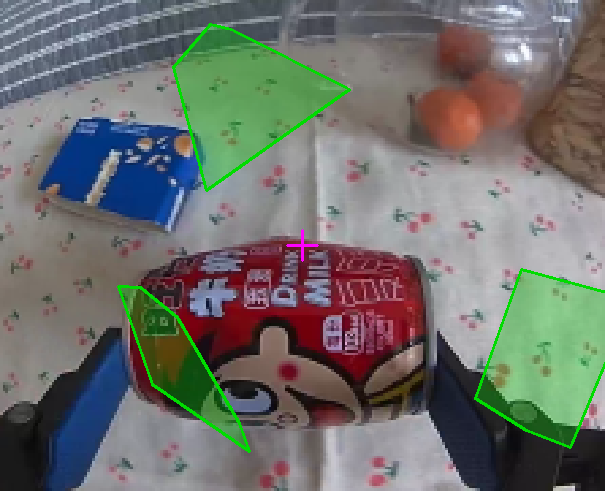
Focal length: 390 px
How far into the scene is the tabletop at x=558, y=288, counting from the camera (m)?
0.177

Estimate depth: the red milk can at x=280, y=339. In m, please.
0.093

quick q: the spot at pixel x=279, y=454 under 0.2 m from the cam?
Yes.

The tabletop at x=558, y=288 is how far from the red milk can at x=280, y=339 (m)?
0.164

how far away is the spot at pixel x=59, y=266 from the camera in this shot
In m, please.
0.200

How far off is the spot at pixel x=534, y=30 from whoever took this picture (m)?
0.158

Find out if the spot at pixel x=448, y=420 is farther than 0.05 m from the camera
Yes.

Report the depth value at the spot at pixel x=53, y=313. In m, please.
0.187

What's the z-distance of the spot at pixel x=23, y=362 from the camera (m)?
0.174

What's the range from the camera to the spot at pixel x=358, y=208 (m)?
0.201

